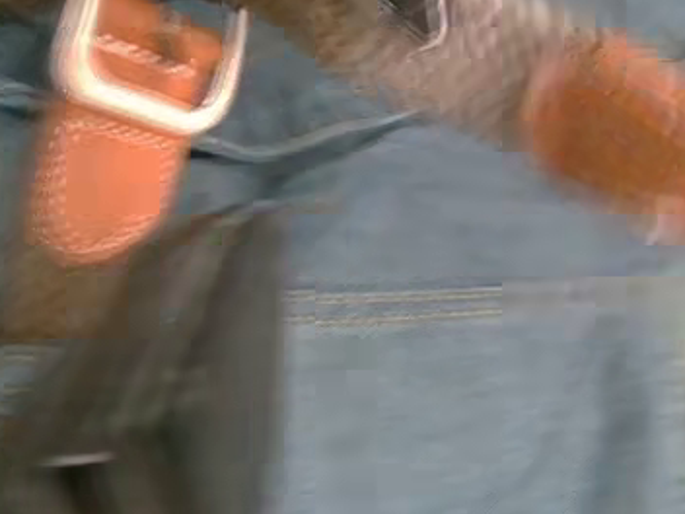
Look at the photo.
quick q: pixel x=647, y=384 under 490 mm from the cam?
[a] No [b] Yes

[b] Yes

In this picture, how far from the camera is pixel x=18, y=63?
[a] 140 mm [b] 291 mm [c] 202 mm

[c] 202 mm

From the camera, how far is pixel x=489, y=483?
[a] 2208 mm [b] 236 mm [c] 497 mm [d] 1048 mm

[b] 236 mm

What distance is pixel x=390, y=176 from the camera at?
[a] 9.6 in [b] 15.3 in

[a] 9.6 in

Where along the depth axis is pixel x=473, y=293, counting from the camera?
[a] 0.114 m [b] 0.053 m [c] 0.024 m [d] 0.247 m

[d] 0.247 m

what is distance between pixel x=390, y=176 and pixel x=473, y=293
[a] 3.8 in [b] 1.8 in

[b] 1.8 in

